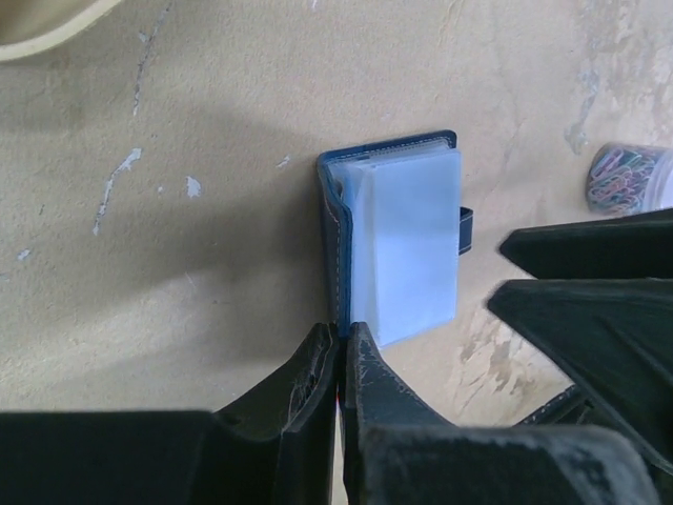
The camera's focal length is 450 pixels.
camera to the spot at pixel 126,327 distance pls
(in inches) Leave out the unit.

6.4

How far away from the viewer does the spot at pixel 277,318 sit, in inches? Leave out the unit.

7.8

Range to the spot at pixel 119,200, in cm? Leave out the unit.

14.9

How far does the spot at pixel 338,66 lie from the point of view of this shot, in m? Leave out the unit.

0.182

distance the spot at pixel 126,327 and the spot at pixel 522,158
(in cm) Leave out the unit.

23.7

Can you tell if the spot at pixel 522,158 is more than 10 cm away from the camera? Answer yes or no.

yes

